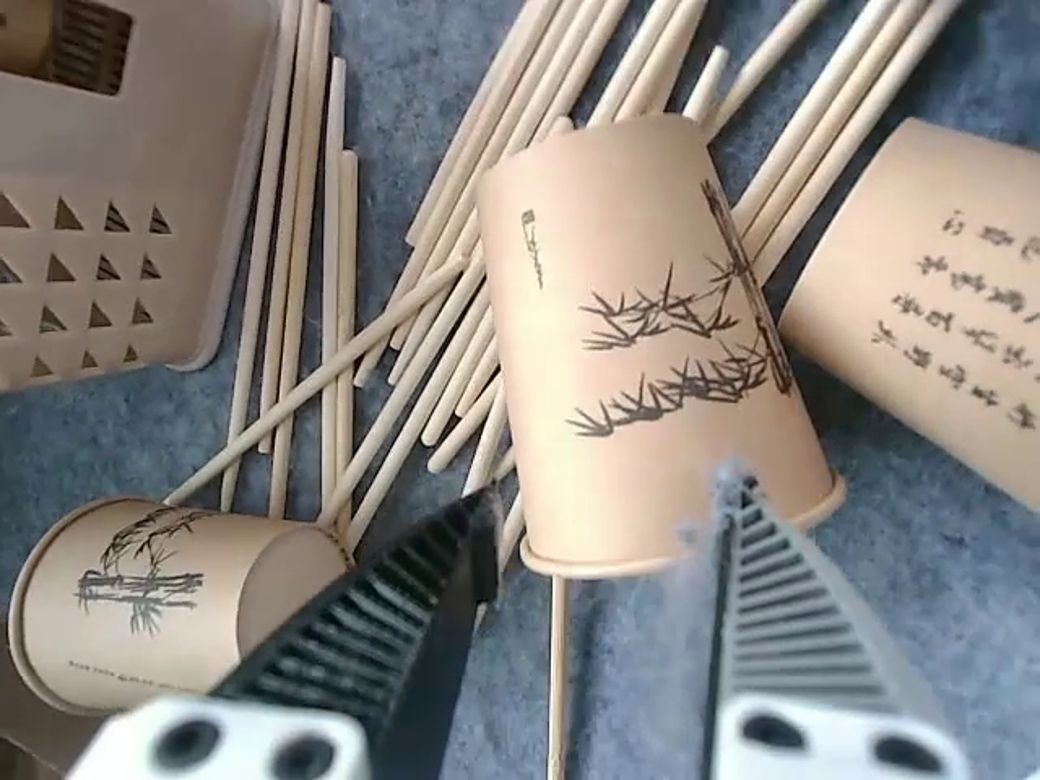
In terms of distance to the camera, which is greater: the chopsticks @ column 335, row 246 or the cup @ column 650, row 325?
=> I'd go with the chopsticks.
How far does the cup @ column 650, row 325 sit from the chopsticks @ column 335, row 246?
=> The distance is about 13.3 centimetres.
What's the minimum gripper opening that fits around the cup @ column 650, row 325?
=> Best guess: 5.8 centimetres.
